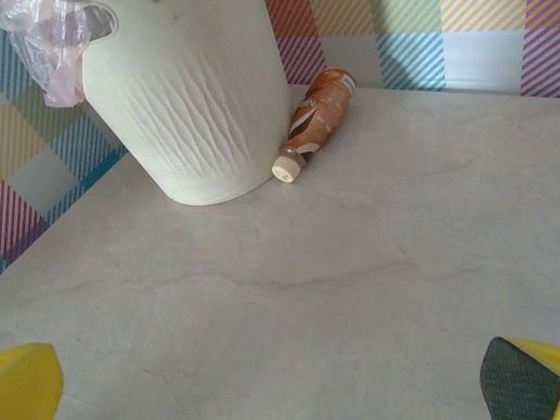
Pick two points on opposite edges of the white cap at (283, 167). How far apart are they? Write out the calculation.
Physical size ≈ 3.2 cm
Edge pixels: (274, 163), (297, 175)
Size in pixels = √((297 - 274)² + (175 - 163)²) = 26 px
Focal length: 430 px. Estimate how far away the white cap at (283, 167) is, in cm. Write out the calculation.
Depth = focal length · physical size / size in pixels = 430 · 3.2 / 26 = 52.9 cm
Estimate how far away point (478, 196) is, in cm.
42.2
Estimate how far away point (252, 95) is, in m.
0.48
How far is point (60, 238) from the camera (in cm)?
62.7
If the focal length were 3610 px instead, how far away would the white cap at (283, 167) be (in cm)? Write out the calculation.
Depth = focal length · physical size / size in pixels = 3610 · 3.2 / 26 = 444.3 cm
